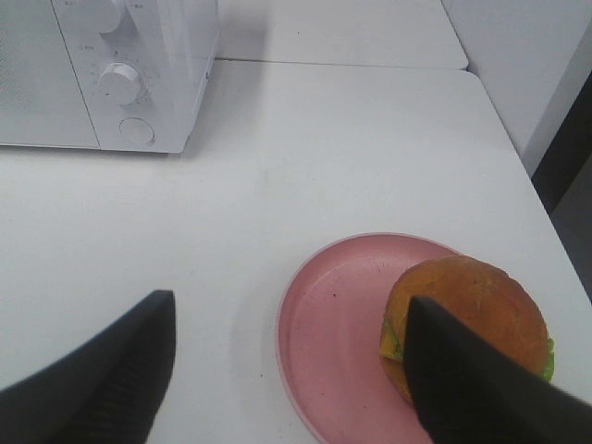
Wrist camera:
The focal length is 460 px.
The burger @ (477, 291) — how far ahead of the fingertips along the approach axis (inches)? Answer in a sentence.
Along where the gripper points, the separation between its tips and the burger @ (477, 291) is 6.0 inches.
how much do i slide the jaws over and up or down so they're lined up on the pink plate @ (342, 393)
(in inches) Answer in a sentence.
Before approaching the pink plate @ (342, 393), the arm must first move 1.5 inches to the right and 7.0 inches down.
left or right of the jaws: the burger @ (477, 291)
Answer in a sentence.
With the gripper as reference, the burger @ (477, 291) sits to the right.
Work out how far left or right the round button @ (136, 129) is from the claw. (in inches) Answer in a sentence.
The arm's lateral step to align the jaws with the round button @ (136, 129) is 6.5 inches to the left.
how far ahead of the gripper tips is the pink plate @ (342, 393) along its axis
(in inches) Answer in a sentence.
Counting only the direction the gripper points, the pink plate @ (342, 393) is ahead of the jaw tips by 6.5 inches.
Forward gap along the approach axis between gripper tips and the round button @ (136, 129) (inches)? Answer in a sentence.
The along-axis distance from the fingertips to the round button @ (136, 129) works out to 15.8 inches.
